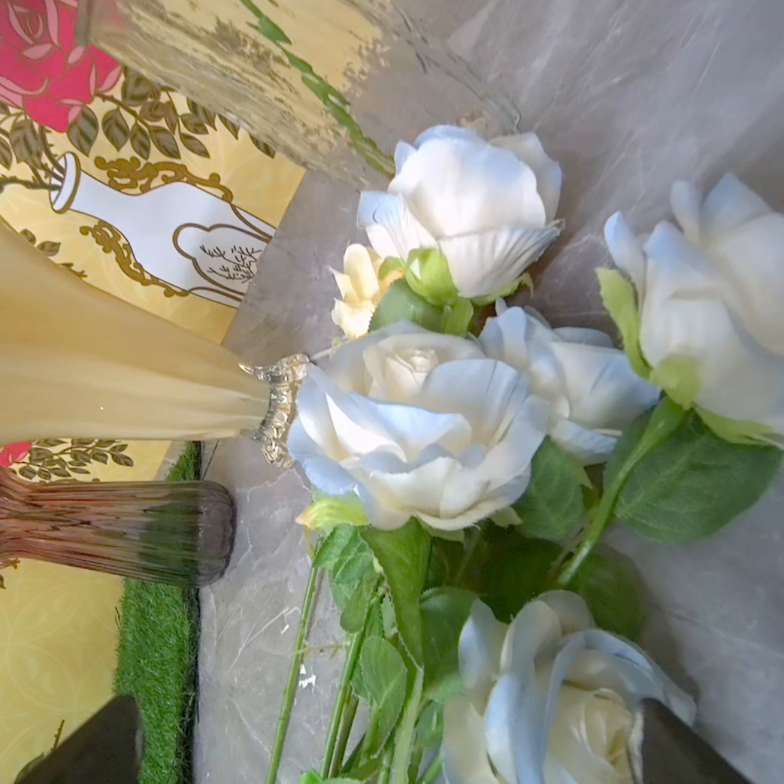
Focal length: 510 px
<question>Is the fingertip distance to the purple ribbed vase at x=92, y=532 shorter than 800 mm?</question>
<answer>yes</answer>
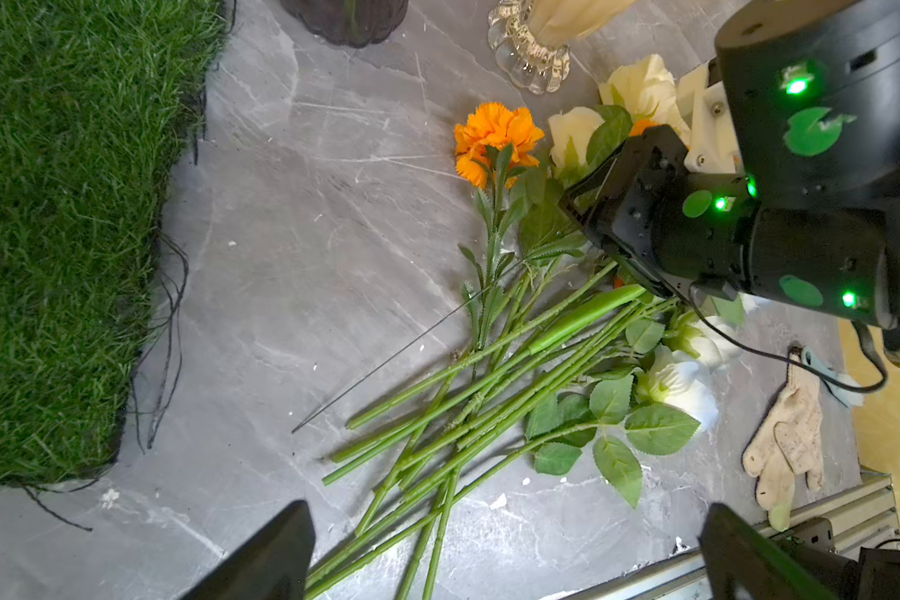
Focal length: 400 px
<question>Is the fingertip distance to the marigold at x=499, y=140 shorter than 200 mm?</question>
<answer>no</answer>
